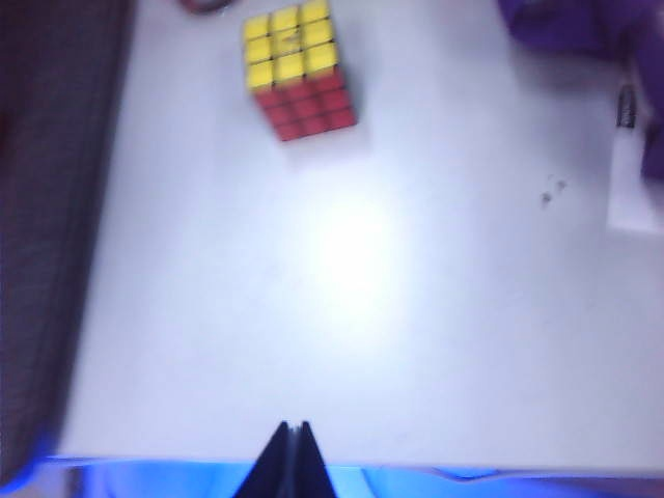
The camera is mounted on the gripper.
What's the camera depth reading for the surface at <405, 313>? Answer in millimetres.

275 mm

At what distance from the camera does the surface at <277, 379> appear? Answer in millimetres.

279 mm

I wonder if the surface at <596, 305> is further away from the camera than the surface at <421, 112>. True or false?

false

Quick one: depth of the surface at <489, 135>? Answer in millimetres.

304 mm

Along the viewing direction, how far away is the surface at <513, 101>? Answer in millimetres.

309 mm

the surface at <72, 231> further than 600 mm from cam
True or false?

false

What is the Euclidean distance between the surface at <513, 101> and the surface at <72, 231>? Answer in millimetres.

311 mm

